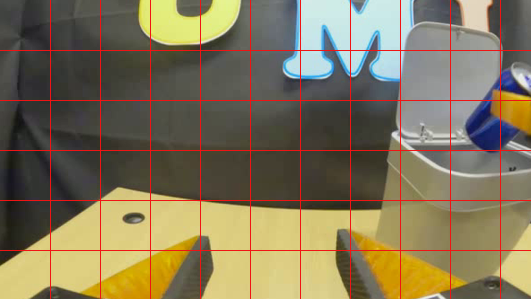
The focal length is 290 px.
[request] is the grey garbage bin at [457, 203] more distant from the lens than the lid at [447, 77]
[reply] No
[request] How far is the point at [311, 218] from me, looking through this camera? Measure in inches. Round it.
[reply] Around 27 inches.
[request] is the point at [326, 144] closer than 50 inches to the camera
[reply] Yes
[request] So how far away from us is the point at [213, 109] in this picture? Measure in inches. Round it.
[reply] The depth is 27 inches.
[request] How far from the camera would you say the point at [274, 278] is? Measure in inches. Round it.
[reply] Somewhere near 19 inches.
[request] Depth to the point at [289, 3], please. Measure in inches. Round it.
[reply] The depth is 24 inches.
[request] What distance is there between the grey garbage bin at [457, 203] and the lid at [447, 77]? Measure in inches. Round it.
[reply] 10 inches
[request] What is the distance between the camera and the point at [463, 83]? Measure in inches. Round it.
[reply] It's about 16 inches away.
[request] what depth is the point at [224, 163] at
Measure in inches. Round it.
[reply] The camera is 29 inches from the point at [224, 163].
